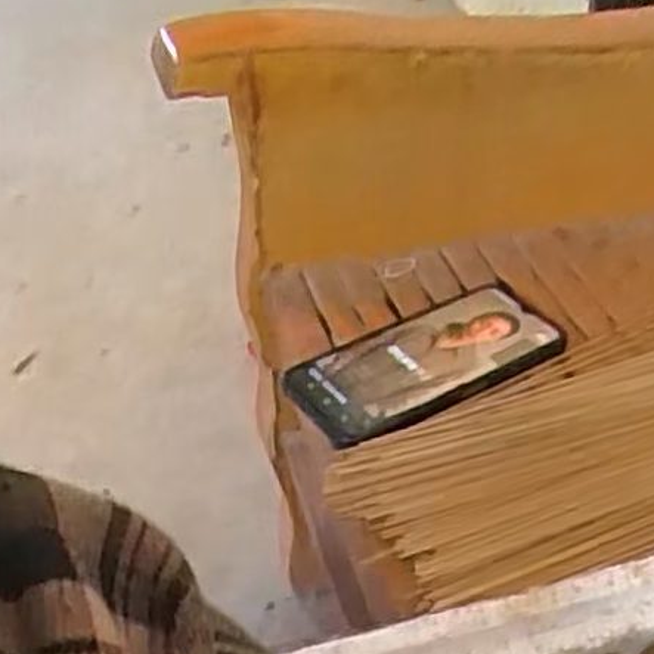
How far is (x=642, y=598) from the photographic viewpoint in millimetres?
416

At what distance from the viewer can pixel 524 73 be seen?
2.277ft

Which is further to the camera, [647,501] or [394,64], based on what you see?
[394,64]

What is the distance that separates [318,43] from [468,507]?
0.997 ft

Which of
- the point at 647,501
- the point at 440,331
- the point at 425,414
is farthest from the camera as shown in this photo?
the point at 440,331

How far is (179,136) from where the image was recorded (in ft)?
6.147

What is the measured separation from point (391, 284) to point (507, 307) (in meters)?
0.092

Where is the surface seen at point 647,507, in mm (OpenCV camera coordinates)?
(165, 93, 525)

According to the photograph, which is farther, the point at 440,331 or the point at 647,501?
the point at 440,331

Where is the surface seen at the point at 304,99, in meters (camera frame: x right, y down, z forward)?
(-0.013, -0.140, 0.671)

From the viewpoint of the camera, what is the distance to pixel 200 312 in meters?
1.345

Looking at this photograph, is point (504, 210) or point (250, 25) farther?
point (504, 210)

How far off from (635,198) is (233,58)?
317mm

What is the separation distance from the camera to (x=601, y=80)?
71.6 cm

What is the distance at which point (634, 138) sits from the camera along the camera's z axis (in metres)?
0.746

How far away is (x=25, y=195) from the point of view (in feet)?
5.233

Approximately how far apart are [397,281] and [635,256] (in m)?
0.176

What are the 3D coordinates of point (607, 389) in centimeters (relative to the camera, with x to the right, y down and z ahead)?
(16.5, 3.6, 60.7)

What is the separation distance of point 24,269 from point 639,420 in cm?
103.9

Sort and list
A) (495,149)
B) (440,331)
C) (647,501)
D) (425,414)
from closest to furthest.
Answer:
(647,501), (425,414), (440,331), (495,149)

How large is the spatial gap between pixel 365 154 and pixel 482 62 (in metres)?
0.097

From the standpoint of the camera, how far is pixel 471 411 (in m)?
0.594

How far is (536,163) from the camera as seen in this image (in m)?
0.735
